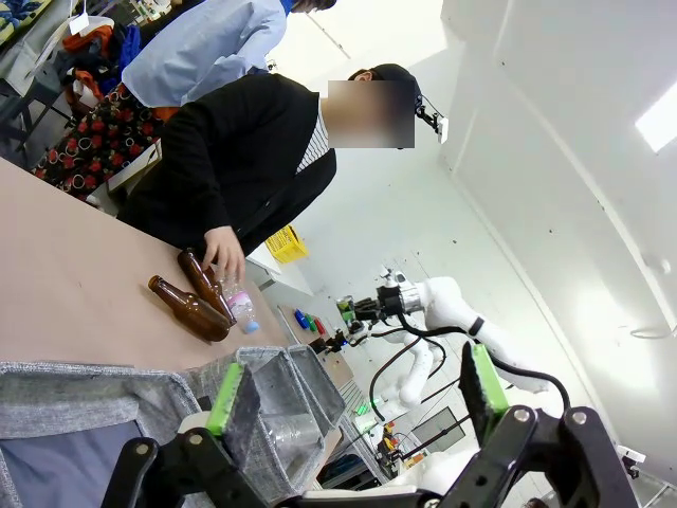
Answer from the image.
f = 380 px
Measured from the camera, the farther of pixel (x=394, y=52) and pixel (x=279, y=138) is pixel (x=394, y=52).
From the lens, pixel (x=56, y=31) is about 37.3 cm away.
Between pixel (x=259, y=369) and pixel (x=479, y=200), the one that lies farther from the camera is pixel (x=479, y=200).
